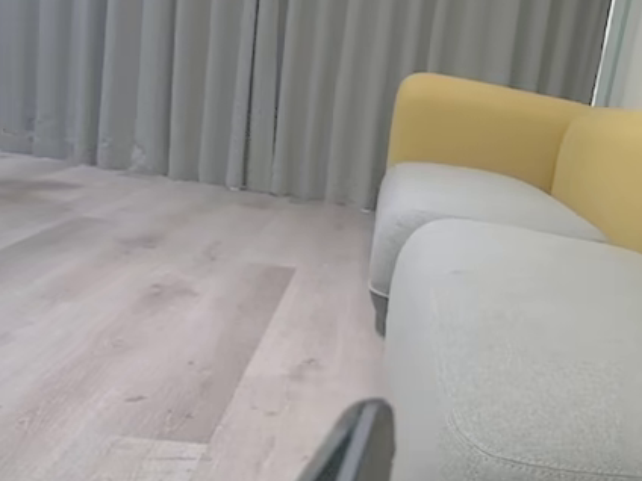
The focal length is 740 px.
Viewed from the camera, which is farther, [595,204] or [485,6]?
[485,6]

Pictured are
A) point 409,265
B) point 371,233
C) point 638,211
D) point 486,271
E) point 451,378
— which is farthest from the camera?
point 371,233

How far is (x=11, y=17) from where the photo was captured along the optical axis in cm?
361.3

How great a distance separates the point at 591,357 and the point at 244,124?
3039 millimetres

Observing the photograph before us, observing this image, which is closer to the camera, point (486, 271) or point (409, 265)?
point (486, 271)

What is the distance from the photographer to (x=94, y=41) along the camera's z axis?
142.28 inches

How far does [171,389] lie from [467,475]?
0.933 m

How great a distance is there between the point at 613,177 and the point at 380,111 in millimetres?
1709

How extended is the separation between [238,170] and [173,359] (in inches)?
85.29

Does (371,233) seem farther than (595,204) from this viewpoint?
Yes

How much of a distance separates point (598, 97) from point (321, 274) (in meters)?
1.847

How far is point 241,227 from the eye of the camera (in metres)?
2.858

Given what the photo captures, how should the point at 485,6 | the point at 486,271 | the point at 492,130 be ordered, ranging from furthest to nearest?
the point at 485,6, the point at 492,130, the point at 486,271

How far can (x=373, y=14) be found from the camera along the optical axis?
11.496 feet

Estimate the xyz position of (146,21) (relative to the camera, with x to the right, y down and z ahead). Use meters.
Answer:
(-0.689, -0.896, 3.574)

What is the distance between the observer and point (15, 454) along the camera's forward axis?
45.08 inches

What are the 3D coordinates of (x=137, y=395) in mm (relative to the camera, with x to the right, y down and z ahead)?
(-307, 270, 1372)

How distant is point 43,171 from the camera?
11.007ft

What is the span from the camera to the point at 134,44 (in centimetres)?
359.7

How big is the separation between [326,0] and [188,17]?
57.9cm

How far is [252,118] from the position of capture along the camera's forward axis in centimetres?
361.2

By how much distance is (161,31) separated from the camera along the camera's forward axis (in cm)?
358.3

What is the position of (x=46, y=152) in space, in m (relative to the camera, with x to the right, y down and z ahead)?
(-1.134, -0.356, 3.692)
